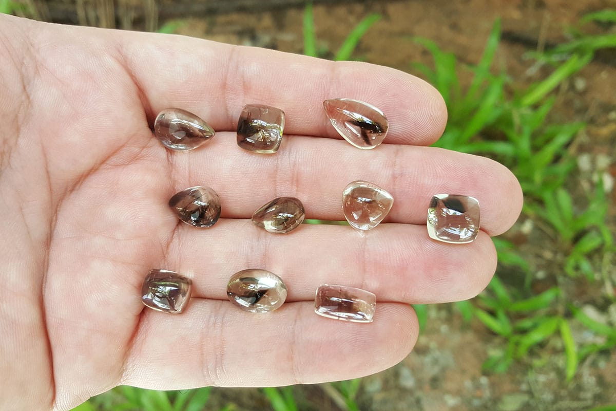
From this photo, how wide is the rectangular gemstone @ (345, 303)? Tell me briefly.
Answer: About 7 mm, judging by the image.
What does the translucent stone @ (181, 129) measure across? Tell me briefly.
Answer: 9 mm or so.
Figure out the length of the translucent stone @ (181, 129). Tell me briefly.
Answer: 14 mm end to end.
Width across the pear-shaped gemstone @ (357, 122), please. Tell me briefly.
Answer: Roughly 10 mm.
Find the true width of the oval gemstone @ (256, 290). Tell me briefly.
Answer: 9 mm, roughly.
